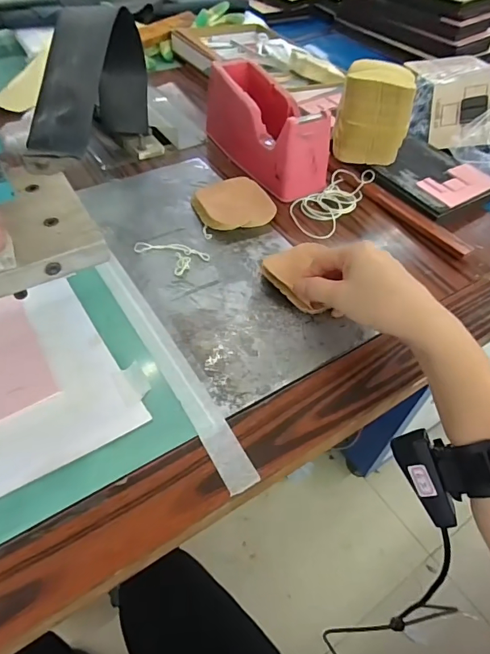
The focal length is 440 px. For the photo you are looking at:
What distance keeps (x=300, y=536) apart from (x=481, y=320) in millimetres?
769

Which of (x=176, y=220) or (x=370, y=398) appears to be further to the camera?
(x=176, y=220)

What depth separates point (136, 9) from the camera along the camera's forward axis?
2.620 feet

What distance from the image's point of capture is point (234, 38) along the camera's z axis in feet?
2.644

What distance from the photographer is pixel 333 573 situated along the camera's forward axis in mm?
989

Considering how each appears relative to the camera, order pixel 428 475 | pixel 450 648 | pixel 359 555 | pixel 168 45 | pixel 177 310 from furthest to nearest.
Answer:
1. pixel 359 555
2. pixel 450 648
3. pixel 168 45
4. pixel 177 310
5. pixel 428 475

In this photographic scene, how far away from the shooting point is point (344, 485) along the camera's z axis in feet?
3.535

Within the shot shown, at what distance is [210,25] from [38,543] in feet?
2.824

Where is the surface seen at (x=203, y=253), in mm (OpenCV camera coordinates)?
(-44, -77, 465)

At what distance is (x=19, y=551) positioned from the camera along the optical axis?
0.280m

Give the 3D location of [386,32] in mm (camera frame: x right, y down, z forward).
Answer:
(276, -575, 858)

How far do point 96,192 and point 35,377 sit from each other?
0.275 meters

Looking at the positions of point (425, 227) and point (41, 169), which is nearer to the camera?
point (41, 169)

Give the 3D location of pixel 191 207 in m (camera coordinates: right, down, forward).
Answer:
(-0.063, -0.141, 0.518)

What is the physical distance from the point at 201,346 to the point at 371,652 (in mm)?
821

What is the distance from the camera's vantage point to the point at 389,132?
0.526 metres

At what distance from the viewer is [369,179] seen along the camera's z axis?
55.7 cm

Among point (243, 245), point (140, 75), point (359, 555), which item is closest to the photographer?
point (243, 245)

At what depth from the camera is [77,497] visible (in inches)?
11.97

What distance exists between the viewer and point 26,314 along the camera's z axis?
1.308 feet

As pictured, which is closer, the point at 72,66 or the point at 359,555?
the point at 72,66

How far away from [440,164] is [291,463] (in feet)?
1.460

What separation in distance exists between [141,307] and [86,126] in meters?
0.167
